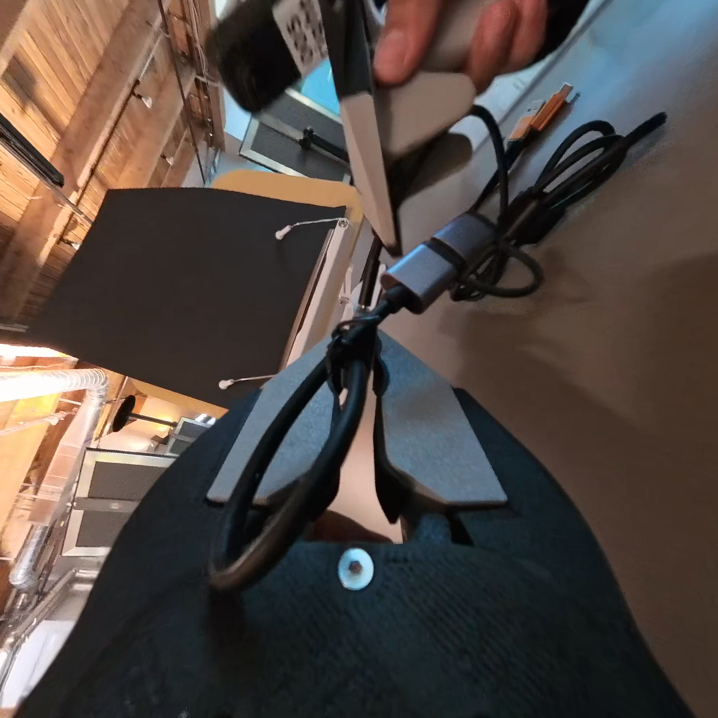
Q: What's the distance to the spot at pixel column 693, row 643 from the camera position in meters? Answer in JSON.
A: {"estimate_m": 0.084}
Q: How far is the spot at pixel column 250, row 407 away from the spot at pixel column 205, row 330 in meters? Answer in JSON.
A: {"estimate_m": 0.336}
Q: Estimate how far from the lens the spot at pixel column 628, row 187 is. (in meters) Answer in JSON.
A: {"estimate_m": 0.148}
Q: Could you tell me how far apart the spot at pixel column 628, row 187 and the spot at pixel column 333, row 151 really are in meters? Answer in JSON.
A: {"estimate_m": 0.896}
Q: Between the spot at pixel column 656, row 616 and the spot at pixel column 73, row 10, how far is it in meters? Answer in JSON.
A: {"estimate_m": 5.214}
